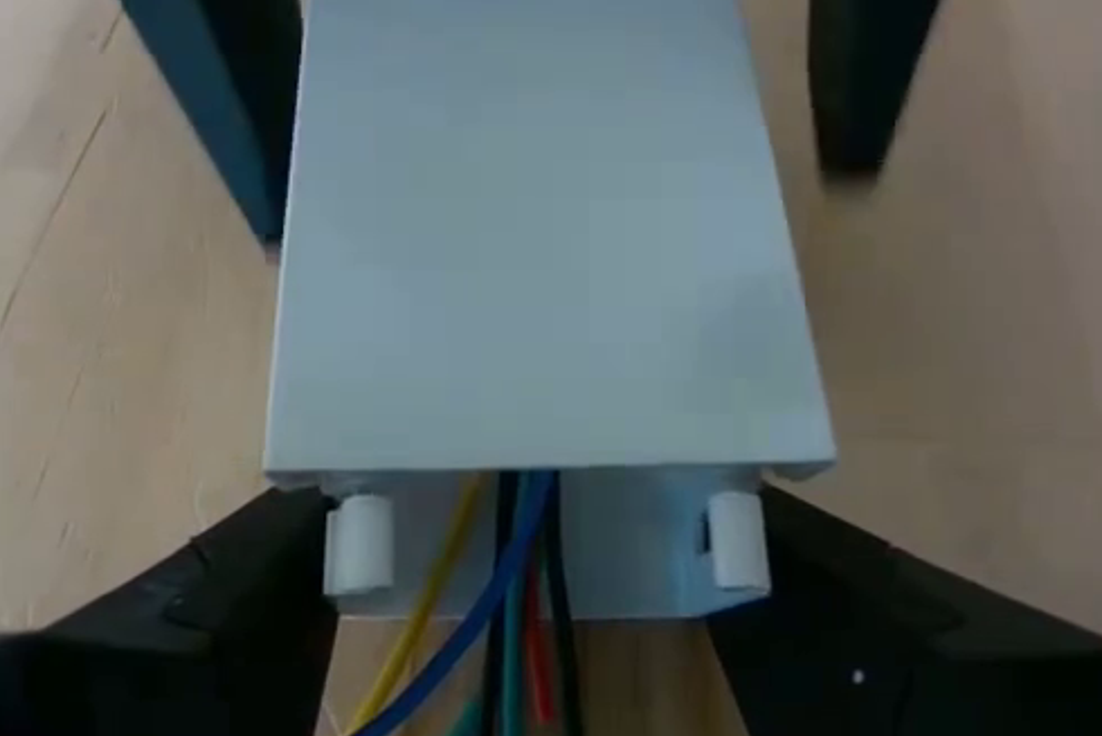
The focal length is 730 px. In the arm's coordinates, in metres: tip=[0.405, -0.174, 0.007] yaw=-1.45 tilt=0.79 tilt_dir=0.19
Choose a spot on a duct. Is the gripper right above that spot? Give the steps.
Duct: at (538, 239)
Going straight down, the gripper lands at: (519, 485)
Gap right in the picture ~ 0.001 m
Gap up in the picture ~ 0.011 m
Picture right, in the arm's axes = (cos(yaw), sin(yaw)) = (cos(-1.45), sin(-1.45)) = (0.121, -0.993)
Picture up, in the arm's axes = (-sin(yaw), cos(yaw)) = (0.993, 0.121)
Move = gap right * picture right + gap up * picture up = 0.001 * (0.121, -0.993) + 0.011 * (0.993, 0.121) = (0.011, 0.000) m
New position = tip + move = (0.405, -0.174) + (0.011, 0.000) = (0.416, -0.174) m
Distance to move = sqrt(0.011**2 + 0.000**2) = 0.011 m
Lined up (within 0.02 m)? 0.011 < 0.02, so yes
